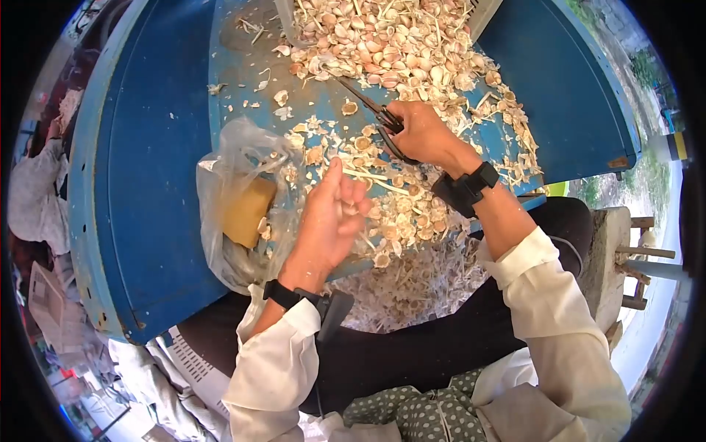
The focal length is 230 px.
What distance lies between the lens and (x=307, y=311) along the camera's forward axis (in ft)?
0.75

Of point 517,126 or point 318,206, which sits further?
point 517,126

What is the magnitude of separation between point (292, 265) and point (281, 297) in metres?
0.04

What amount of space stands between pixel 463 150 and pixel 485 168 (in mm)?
33

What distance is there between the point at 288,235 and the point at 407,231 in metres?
0.17

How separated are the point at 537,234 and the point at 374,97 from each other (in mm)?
316

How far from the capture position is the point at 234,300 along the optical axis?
0.836 feet

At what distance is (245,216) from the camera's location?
292 millimetres

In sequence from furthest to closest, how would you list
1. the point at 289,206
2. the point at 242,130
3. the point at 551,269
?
the point at 289,206
the point at 242,130
the point at 551,269

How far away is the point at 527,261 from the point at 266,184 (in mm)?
349

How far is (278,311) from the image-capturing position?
22.8 cm

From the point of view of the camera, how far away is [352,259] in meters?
0.33

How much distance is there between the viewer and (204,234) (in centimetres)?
22.3

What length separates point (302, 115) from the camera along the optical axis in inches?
13.28

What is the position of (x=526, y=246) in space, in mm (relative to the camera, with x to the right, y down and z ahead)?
(177, 27, 181)

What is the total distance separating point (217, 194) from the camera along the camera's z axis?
241 millimetres

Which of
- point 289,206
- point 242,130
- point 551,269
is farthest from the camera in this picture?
point 289,206

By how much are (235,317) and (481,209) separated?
1.045 ft

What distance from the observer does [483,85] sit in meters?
0.34

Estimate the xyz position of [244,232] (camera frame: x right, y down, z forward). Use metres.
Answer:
(-0.151, 0.017, 0.290)

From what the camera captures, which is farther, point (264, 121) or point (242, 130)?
point (264, 121)

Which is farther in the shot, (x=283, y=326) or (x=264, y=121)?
(x=264, y=121)

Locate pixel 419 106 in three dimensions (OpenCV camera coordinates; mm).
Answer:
(83, -143, 250)
